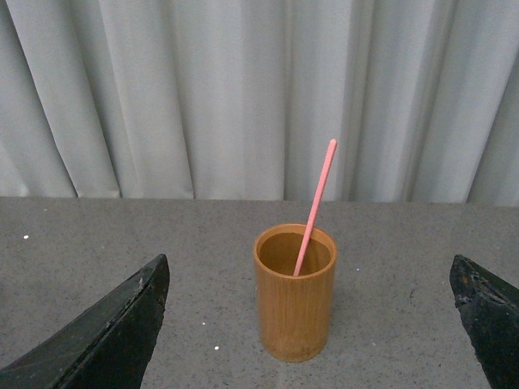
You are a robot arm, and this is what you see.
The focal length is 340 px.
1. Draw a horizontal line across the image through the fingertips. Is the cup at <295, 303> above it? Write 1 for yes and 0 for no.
0
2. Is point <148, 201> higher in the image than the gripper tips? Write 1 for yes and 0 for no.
1
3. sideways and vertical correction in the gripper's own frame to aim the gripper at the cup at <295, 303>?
1.0 centimeters right, 18.7 centimeters down
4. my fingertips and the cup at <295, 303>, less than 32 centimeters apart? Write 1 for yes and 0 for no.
1
